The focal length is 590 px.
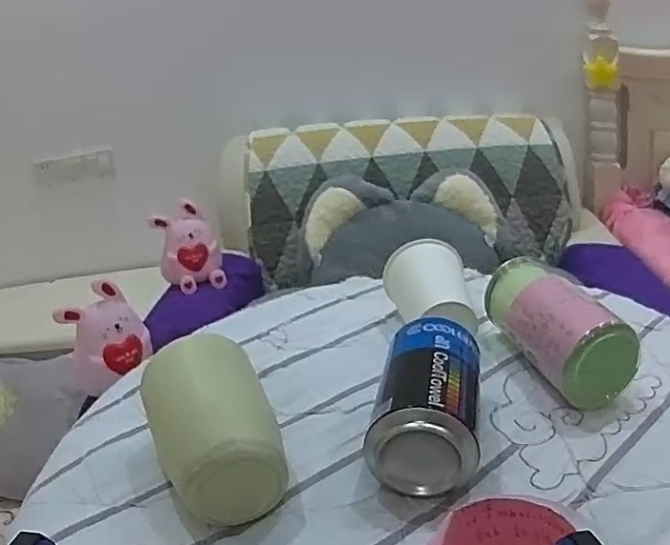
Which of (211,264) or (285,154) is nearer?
(211,264)

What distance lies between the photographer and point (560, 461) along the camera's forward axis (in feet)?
1.065

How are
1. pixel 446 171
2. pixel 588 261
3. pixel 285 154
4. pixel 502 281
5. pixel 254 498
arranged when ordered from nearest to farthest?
1. pixel 254 498
2. pixel 502 281
3. pixel 588 261
4. pixel 446 171
5. pixel 285 154

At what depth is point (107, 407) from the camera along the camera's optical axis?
0.426 meters

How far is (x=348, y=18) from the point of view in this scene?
1221 mm

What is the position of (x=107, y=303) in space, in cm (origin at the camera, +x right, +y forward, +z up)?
(-28.6, 69.9, -3.3)

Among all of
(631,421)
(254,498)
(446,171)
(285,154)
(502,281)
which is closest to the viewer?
(254,498)

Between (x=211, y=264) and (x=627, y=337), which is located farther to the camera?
(x=211, y=264)

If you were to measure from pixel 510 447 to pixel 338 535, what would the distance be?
0.413 feet

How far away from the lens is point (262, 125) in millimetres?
1333

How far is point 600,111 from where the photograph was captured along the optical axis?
1221mm

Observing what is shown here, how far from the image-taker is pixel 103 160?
138.5 cm

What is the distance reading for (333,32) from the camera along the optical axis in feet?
4.053

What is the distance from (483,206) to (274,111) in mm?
540

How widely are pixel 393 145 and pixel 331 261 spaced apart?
1.010ft

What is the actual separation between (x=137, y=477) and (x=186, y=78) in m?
1.140

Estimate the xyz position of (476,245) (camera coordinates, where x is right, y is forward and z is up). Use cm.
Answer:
(25.4, 103.8, 5.3)

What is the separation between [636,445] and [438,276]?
0.205 metres

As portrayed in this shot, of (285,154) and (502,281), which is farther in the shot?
(285,154)

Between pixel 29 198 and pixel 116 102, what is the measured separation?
376mm

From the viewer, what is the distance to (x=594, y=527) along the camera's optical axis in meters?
0.269

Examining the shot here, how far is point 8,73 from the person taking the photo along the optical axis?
1296mm

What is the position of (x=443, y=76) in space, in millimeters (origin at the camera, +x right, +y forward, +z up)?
(245, 1256, 444)
